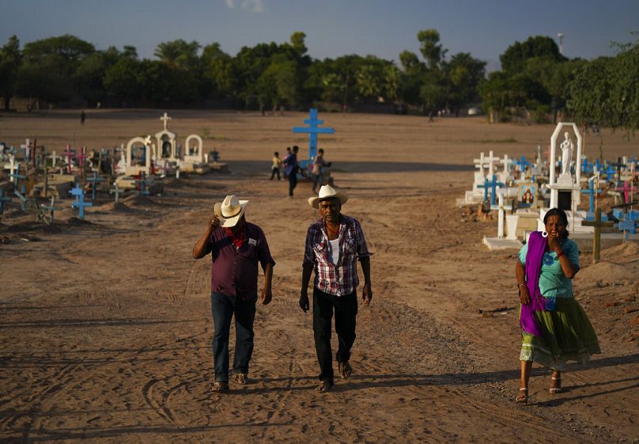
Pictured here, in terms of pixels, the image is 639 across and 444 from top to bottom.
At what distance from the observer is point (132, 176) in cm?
2600

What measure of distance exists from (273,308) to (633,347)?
420 centimetres

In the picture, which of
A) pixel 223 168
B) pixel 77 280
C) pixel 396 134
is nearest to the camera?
pixel 77 280

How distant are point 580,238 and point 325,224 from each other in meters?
8.42

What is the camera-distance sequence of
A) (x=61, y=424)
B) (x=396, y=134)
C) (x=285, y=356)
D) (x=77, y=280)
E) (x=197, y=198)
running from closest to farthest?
(x=61, y=424)
(x=285, y=356)
(x=77, y=280)
(x=197, y=198)
(x=396, y=134)

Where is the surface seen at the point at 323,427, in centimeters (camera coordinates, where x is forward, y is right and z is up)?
(644, 3, -150)

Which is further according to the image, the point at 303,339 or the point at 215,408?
the point at 303,339

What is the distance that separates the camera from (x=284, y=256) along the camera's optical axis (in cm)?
1504

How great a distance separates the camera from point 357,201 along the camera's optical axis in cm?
2445

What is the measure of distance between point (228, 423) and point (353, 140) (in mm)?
48434

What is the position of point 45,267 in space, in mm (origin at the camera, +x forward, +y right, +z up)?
(13273, -4124, -678)

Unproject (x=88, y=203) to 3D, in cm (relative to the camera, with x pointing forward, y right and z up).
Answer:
(2056, -539, 44)

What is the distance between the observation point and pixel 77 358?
8172 mm

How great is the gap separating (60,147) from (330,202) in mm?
37314

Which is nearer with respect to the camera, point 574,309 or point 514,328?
point 574,309

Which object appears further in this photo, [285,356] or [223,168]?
[223,168]

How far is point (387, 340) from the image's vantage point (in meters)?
9.28

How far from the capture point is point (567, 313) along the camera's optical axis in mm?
7109

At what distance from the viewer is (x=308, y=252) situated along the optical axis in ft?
24.0

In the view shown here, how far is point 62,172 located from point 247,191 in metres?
5.61

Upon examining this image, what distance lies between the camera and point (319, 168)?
26.7 meters

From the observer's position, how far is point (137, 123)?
2608 inches

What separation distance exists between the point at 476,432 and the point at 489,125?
74.2m
